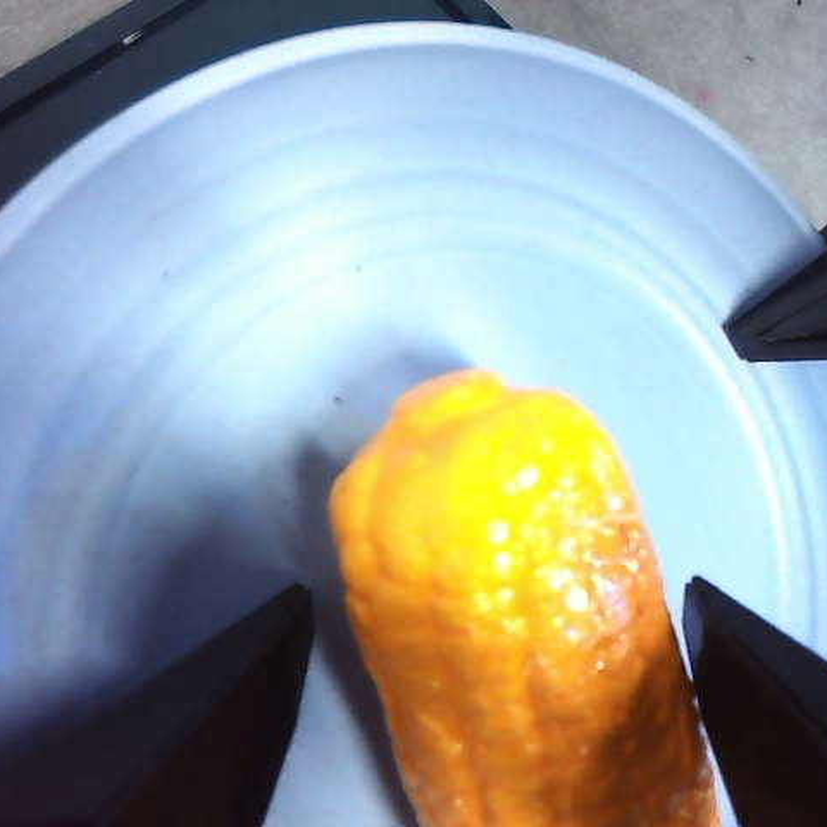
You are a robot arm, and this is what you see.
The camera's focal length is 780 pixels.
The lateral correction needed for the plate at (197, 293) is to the left.
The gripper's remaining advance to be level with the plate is 2.8 cm.
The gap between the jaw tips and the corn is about 2.4 cm.
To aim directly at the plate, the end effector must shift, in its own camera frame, up.
